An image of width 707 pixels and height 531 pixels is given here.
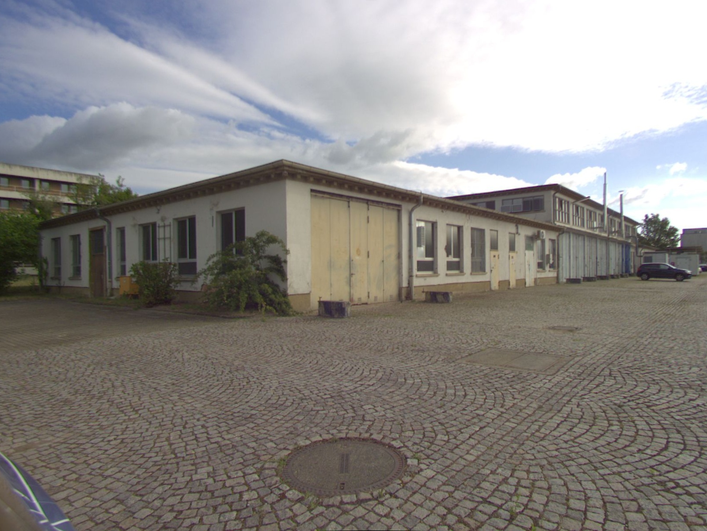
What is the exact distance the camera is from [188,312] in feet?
44.7

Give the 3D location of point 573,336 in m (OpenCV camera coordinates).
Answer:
(4.45, 1.39, 8.70)

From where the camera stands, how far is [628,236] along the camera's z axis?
5831 centimetres

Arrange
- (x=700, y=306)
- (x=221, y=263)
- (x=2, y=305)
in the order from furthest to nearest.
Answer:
(x=2, y=305) > (x=700, y=306) > (x=221, y=263)

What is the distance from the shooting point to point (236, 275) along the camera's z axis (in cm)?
1200

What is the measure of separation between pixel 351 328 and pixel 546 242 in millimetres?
24714

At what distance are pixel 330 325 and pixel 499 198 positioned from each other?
93.0 ft

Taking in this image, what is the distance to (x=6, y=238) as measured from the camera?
23280 mm

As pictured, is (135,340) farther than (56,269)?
No

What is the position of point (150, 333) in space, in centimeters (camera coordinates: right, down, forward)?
(-446, 146, 994)

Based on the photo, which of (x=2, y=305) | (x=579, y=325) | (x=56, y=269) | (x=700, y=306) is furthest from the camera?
(x=56, y=269)

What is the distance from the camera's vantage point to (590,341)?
8098 mm

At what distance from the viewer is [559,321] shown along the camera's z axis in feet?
36.6

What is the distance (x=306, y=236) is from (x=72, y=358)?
7.14 metres

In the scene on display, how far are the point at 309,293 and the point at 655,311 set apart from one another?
11104mm

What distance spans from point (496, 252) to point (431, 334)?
16.3 meters

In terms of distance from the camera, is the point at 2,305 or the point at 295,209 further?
the point at 2,305

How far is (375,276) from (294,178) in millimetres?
5007

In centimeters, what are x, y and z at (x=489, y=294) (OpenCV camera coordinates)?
(678, 139, 2166)

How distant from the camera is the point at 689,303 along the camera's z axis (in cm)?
1699

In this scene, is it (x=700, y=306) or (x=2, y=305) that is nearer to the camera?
(x=700, y=306)

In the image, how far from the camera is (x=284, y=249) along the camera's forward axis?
11.9 m

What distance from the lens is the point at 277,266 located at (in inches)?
514
